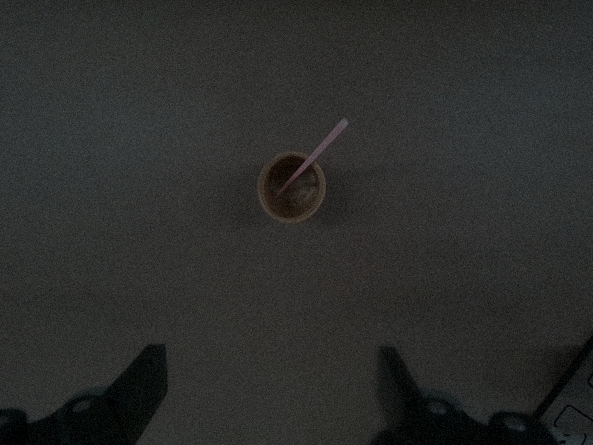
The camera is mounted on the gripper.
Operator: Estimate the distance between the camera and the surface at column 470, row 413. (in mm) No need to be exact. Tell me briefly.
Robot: Roughly 596 millimeters from the viewpoint.
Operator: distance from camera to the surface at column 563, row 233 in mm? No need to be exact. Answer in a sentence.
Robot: It's roughly 549 millimeters from the lens.
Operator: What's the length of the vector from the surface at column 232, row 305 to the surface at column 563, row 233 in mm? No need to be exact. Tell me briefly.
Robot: Best guess: 528 millimeters.
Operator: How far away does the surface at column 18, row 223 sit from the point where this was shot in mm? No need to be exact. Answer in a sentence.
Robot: The depth is 548 millimeters.
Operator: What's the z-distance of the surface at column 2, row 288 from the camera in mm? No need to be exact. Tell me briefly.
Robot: Close to 564 millimeters.
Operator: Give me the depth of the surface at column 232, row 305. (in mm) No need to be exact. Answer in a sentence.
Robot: That's 567 millimeters.
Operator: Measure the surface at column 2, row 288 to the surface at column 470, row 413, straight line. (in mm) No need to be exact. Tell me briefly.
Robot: Somewhere around 788 millimeters.
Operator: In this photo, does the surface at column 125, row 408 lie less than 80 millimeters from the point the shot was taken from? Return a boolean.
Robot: false
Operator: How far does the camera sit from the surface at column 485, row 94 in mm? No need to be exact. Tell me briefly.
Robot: Around 518 millimeters.
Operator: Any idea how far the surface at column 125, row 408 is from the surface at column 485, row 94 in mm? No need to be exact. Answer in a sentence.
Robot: That's roughly 577 millimeters.
